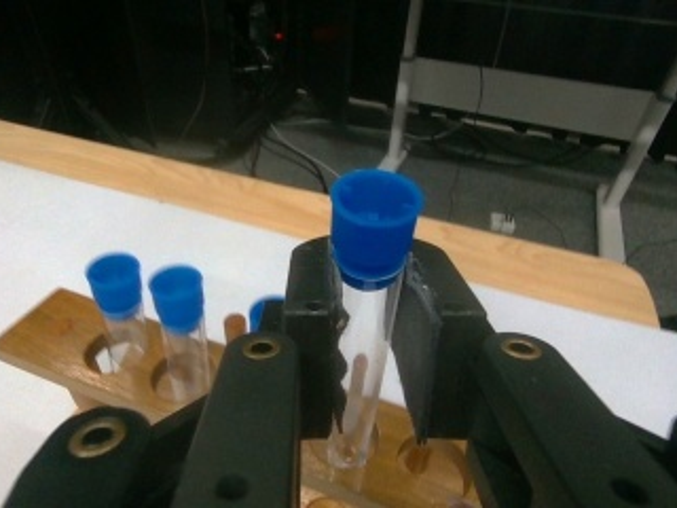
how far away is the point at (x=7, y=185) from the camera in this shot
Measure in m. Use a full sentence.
The point at (x=7, y=185) lies at roughly 0.40 meters from the camera.
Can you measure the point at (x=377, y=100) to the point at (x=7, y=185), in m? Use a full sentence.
A string stretched from the point at (x=377, y=100) to the point at (x=7, y=185) would measure 1.91 meters.
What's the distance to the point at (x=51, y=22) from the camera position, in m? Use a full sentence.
The range from the camera to the point at (x=51, y=22) is 1.29 meters.
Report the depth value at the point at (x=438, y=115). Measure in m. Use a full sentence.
The point at (x=438, y=115) lies at roughly 2.09 meters from the camera.
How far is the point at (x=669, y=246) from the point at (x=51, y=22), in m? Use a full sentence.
In the real scene, the point at (x=669, y=246) and the point at (x=51, y=22) are separated by 1.99 meters, point to point.
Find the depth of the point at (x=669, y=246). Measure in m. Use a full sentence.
The distance from the camera to the point at (x=669, y=246) is 1.48 meters.
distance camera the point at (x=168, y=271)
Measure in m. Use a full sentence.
Seen from the camera, the point at (x=168, y=271) lies at a depth of 0.14 meters.
